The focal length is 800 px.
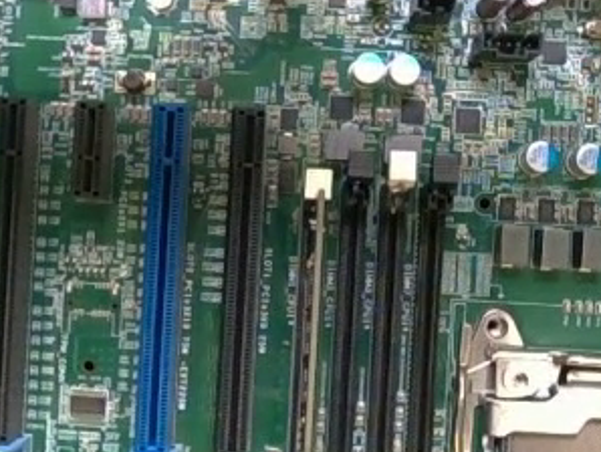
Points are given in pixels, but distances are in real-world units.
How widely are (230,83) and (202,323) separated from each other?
0.213 feet

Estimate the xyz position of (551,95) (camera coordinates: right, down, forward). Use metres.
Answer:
(0.067, -0.035, 0.215)

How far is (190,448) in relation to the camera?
0.691ft

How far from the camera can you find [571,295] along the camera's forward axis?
214 mm

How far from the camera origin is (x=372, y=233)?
212 millimetres

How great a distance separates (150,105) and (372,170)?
6.3 centimetres

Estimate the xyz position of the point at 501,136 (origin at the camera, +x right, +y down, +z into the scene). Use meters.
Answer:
(0.053, -0.024, 0.214)

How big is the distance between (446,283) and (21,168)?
0.381 feet

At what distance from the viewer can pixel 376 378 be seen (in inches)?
8.23

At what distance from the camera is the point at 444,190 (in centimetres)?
20.0

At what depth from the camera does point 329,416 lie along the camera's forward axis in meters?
0.210

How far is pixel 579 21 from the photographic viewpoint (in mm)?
216

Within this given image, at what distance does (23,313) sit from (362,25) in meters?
0.119

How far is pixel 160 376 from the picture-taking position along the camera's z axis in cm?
20.4
